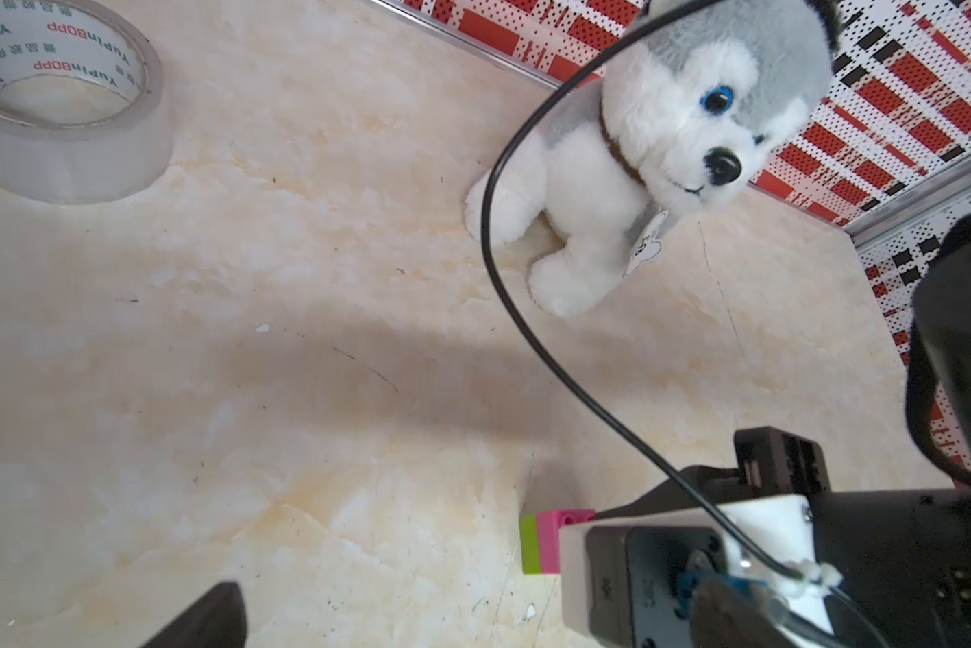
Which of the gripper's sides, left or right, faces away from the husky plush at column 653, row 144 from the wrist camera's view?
left
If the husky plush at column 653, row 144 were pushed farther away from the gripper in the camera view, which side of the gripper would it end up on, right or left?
right
